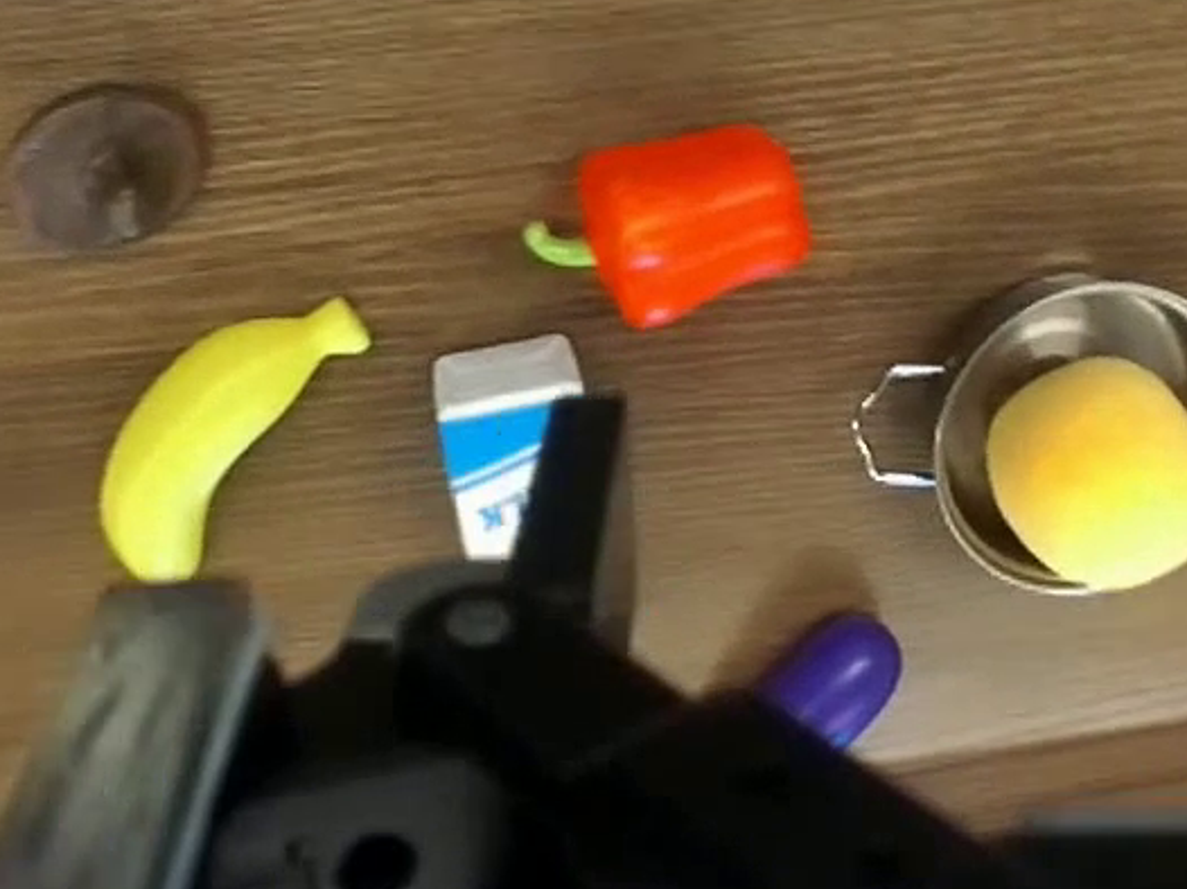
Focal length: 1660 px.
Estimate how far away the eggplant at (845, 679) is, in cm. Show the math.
Actual span ≈ 3.7 cm
Edge pixels: (795, 638), (884, 711)
Span in pixels = √((884 - 795)² + (711 - 638)²) = 115 px
Depth = focal length · actual span / span in pixels = 1660 · 3.7 / 115 = 53.4 cm
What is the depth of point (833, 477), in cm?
50.8
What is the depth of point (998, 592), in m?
0.532
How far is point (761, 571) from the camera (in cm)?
51.3
